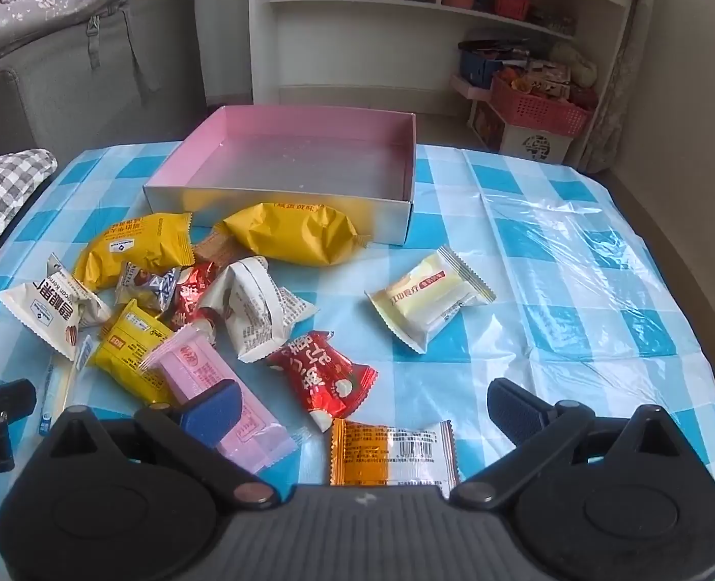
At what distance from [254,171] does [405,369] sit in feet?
0.92

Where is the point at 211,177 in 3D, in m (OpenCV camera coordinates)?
(-0.164, -0.126, 0.390)

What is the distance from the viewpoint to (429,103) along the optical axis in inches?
49.90

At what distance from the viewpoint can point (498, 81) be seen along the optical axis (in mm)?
937

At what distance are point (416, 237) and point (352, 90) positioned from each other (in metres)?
1.11

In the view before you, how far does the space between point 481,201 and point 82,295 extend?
0.38 m

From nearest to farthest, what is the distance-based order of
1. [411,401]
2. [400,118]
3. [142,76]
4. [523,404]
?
[523,404], [411,401], [400,118], [142,76]

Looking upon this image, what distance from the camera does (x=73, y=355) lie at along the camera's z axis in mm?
209

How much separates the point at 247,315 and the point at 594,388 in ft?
0.84

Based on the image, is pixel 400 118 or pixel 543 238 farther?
pixel 400 118

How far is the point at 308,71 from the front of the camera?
45.73 inches

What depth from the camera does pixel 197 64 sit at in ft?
3.17

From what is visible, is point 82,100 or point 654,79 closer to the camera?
point 82,100

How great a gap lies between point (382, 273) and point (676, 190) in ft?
3.03

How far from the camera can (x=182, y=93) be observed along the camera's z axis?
90.1 centimetres

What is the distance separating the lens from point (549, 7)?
33.33 inches

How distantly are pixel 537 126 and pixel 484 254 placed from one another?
0.86m

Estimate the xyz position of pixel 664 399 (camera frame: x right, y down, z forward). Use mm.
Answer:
(256, 90, 228)

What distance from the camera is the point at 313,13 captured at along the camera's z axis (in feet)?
3.24

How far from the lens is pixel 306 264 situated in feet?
0.92

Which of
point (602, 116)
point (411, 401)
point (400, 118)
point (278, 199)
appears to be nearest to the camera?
point (411, 401)

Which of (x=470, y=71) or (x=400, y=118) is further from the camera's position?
(x=470, y=71)

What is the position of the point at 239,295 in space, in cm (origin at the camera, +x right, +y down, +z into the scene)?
(-7.5, 0.3, 23.3)
